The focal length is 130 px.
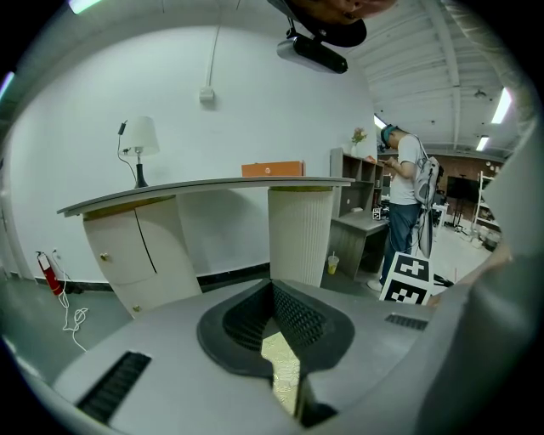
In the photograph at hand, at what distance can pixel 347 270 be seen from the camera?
977mm

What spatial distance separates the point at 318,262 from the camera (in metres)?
0.524

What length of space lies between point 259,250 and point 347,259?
0.751 meters

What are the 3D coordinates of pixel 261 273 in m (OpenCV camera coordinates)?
(-0.066, 0.473, 1.023)

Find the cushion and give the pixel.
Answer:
[286, 370]

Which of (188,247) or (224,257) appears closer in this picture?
(188,247)

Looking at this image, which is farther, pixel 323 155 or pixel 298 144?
pixel 323 155

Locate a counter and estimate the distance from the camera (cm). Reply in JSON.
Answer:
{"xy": [205, 189], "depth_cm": 28.4}

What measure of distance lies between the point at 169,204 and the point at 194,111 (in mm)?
637

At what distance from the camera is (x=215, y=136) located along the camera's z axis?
26.65 inches

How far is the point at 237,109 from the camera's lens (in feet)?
2.198

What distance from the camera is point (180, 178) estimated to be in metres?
0.671

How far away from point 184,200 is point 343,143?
140.9cm

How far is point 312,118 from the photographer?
0.856m

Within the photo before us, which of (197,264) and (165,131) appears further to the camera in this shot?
(197,264)

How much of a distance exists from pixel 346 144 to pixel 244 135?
0.970 meters

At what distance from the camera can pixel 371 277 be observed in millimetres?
1158

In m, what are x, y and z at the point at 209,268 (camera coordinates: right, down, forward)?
(-0.444, 0.376, 0.870)

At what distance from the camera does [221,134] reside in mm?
686

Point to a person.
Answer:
(407,199)
